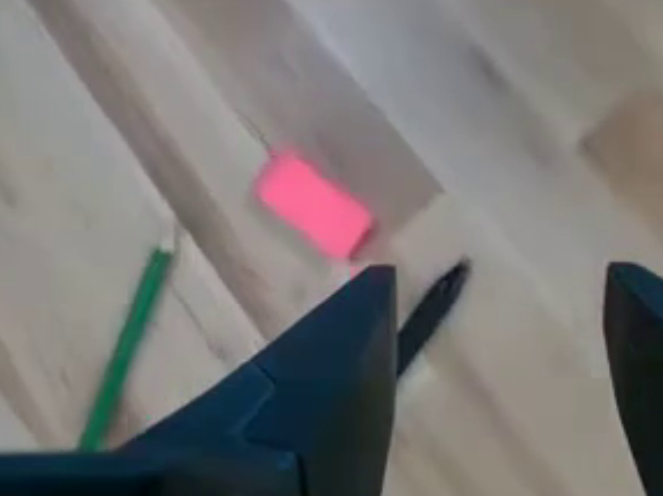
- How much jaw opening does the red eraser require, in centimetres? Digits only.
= 2.1
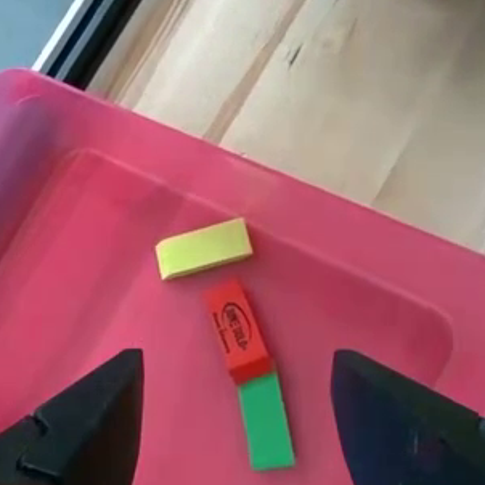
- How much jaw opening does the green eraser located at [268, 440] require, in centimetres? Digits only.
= 1.9
